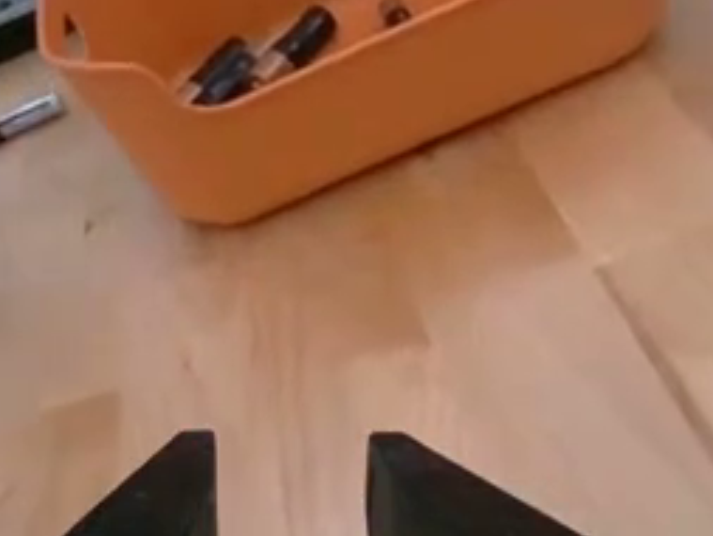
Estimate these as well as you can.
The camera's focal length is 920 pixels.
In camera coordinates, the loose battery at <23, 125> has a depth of 16in.
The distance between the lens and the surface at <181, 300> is 11in.
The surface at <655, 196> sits 10in from the camera.
